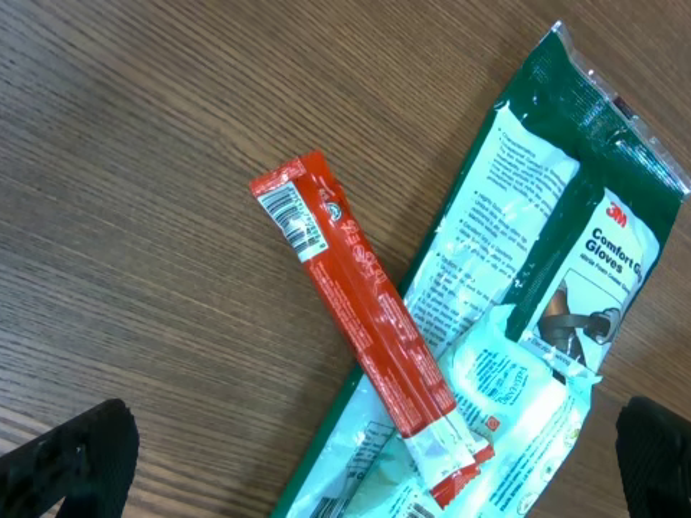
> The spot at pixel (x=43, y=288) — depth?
177 millimetres
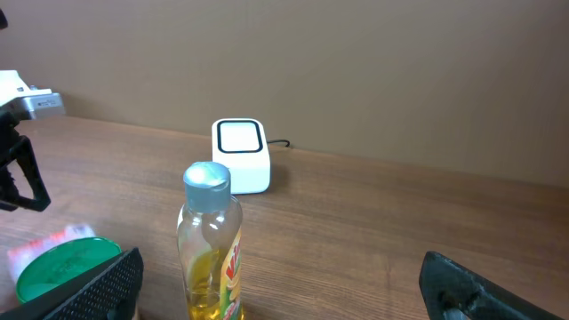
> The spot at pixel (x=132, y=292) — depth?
89 millimetres
